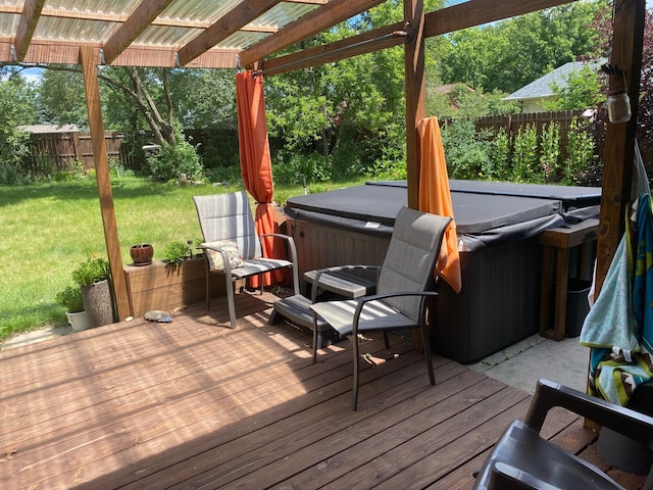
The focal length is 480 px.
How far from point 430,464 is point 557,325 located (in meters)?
1.72

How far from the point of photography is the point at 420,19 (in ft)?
9.39

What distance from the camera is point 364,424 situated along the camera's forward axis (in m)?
2.49

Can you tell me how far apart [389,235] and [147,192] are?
321 inches

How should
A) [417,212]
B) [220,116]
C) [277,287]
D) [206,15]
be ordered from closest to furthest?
[417,212] → [206,15] → [277,287] → [220,116]

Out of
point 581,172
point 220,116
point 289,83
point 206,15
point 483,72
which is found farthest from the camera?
point 483,72

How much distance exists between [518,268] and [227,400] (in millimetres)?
2076

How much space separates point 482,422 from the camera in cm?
246

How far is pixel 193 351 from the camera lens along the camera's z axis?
348cm

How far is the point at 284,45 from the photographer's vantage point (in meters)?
4.11

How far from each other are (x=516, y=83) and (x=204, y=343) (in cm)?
2850

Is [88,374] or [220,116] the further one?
[220,116]

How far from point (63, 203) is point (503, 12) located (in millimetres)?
8997

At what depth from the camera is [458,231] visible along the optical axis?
3.06 m

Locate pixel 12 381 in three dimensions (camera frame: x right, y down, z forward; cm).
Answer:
(-203, 88, 313)

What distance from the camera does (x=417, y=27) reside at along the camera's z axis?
287cm

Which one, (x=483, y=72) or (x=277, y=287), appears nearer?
(x=277, y=287)

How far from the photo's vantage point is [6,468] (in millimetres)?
2279

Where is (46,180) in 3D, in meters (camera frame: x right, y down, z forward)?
(-6.69, -1.55, 11.55)

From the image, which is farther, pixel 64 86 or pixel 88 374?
pixel 64 86

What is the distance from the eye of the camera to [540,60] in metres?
27.0

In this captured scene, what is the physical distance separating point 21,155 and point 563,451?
1321 cm

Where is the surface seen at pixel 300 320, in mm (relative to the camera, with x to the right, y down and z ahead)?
(-183, 529, 3410)
